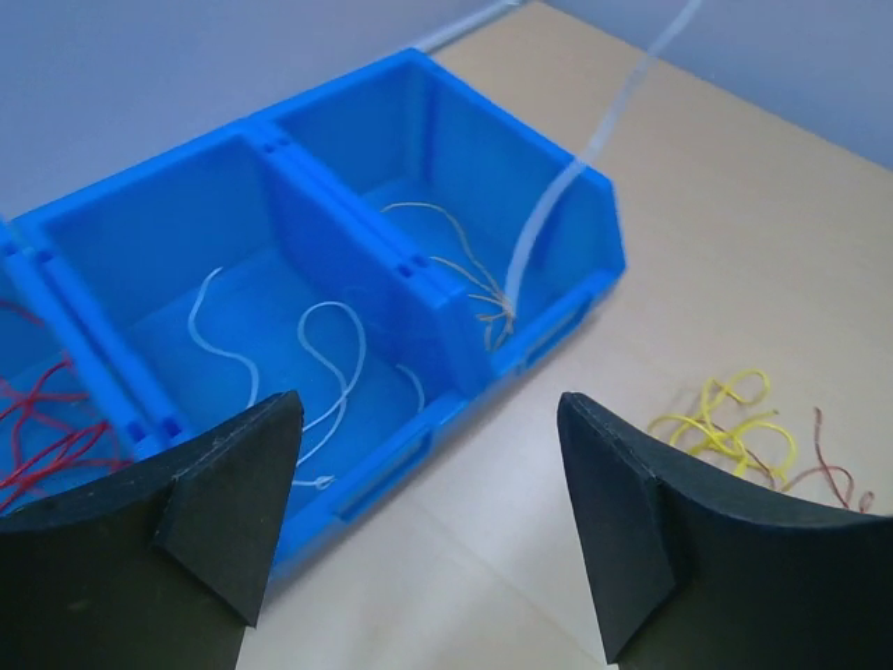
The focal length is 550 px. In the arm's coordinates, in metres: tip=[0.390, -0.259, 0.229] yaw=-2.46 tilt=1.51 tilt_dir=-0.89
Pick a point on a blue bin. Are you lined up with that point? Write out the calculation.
Blue bin: pixel (395, 131)
Going straight down, the gripper lands at: (422, 581)
Gap right in the image ≈ -0.032 m
Gap up in the image ≈ 0.343 m
Image right, in the arm's axes = (cos(yaw), sin(yaw)) = (cos(-2.46), sin(-2.46)) = (-0.777, -0.630)
Image up, in the arm's axes = (-sin(yaw), cos(yaw)) = (0.630, -0.777)
Move = gap right × image right + gap up × image up = -0.032 × (-0.777, -0.630) + 0.343 × (0.630, -0.777) = (0.241, -0.246) m
Goal = tip + move = (0.390, -0.259) + (0.241, -0.246) = (0.631, -0.505) m
Length of the move = √(0.241² + (-0.246)²) = 0.344 m
Lined up (within 0.02 m)? 0.344 ≥ 0.02, so no
